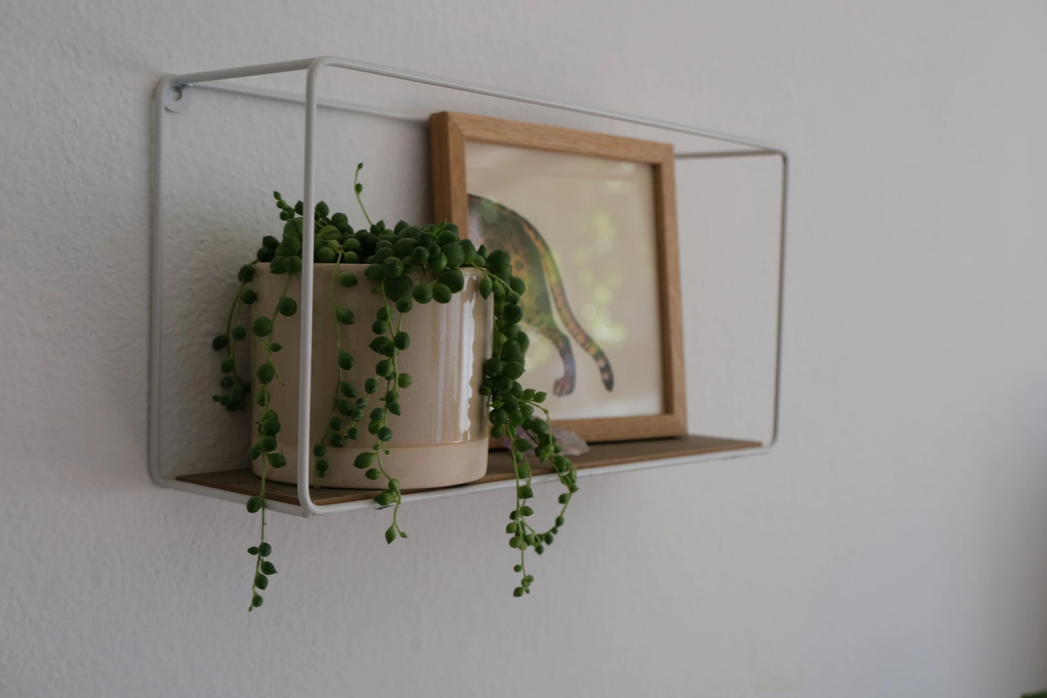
Question: How long is it, the picture frame glass, in millimeters? No need to be exact.
Answer: 211 mm.

Question: Depth check: which is nearer the camera, the wooden shelf board or the picture frame glass?
Answer: The wooden shelf board.

Question: teleop here, will the cream ceramic pot at (423, 404) fit between the pads at 300 mm open?
Answer: Yes.

Question: What's the string of pearls plant's width, in millimeters? No need to be exact.
Answer: 239 mm.

